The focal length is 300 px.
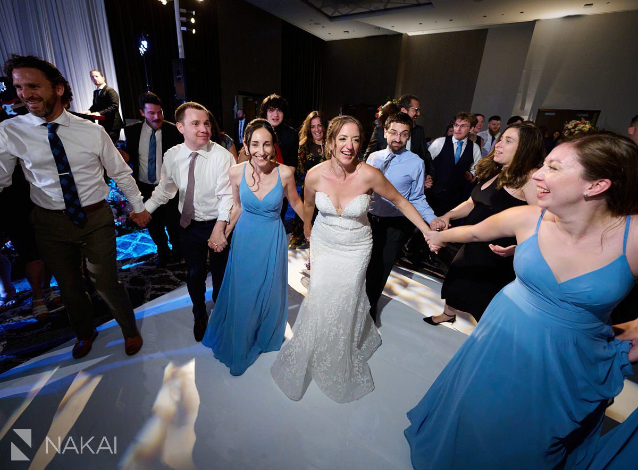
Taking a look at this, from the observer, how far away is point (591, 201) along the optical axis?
116 cm

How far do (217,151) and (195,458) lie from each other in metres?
2.07

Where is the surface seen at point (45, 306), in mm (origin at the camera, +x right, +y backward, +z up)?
(-2661, -2934, -700)

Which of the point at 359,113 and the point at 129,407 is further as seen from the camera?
the point at 359,113

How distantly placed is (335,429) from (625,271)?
1.72 metres

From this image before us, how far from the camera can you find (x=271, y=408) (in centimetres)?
204

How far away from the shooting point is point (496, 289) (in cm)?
227

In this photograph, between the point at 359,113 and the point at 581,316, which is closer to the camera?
the point at 581,316

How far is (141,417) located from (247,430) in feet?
2.31

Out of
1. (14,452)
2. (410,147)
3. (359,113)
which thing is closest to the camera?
(14,452)

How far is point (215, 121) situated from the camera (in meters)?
3.15

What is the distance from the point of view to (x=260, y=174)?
87.0 inches

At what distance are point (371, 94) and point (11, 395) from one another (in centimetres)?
1313

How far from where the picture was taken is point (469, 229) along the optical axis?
171 centimetres

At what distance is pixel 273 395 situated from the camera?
2135 mm

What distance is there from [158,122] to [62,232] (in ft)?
6.88

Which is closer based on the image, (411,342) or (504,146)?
(504,146)

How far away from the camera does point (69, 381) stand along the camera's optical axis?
218cm

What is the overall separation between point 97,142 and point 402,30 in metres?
11.9

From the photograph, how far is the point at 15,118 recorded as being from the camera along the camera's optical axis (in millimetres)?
1836

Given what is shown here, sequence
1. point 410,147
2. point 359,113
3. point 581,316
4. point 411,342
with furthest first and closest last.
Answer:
point 359,113, point 410,147, point 411,342, point 581,316

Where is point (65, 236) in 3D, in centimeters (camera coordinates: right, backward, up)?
(-172, -204, -1)

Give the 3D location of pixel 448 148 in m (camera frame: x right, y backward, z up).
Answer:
(1.85, -4.29, 1.24)
